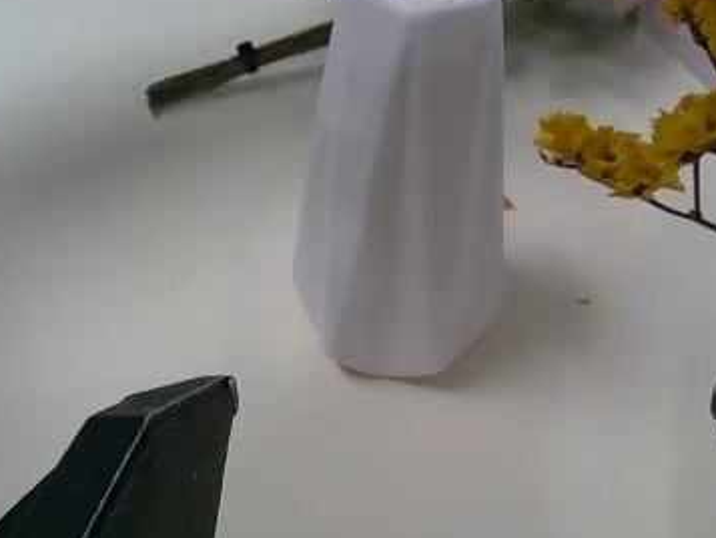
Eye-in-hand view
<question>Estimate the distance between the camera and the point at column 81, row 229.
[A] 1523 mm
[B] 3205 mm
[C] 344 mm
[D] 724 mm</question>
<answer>C</answer>
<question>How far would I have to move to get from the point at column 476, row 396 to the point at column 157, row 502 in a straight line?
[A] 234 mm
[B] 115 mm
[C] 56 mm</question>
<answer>A</answer>
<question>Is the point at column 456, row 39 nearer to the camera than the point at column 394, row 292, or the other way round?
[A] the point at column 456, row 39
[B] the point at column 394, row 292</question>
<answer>A</answer>
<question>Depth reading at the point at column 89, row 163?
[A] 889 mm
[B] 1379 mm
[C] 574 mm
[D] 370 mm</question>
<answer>D</answer>
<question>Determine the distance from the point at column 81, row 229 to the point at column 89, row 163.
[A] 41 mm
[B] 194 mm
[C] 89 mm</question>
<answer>A</answer>
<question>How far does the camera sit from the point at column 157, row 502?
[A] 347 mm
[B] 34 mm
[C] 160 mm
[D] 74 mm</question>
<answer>D</answer>
